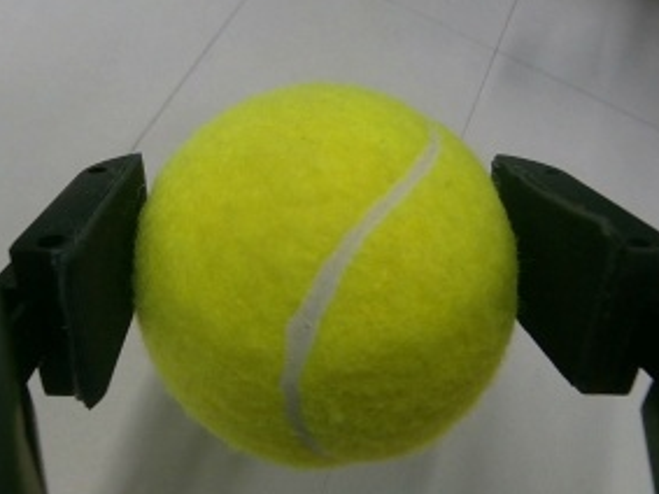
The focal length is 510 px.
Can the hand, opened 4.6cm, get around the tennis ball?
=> No.
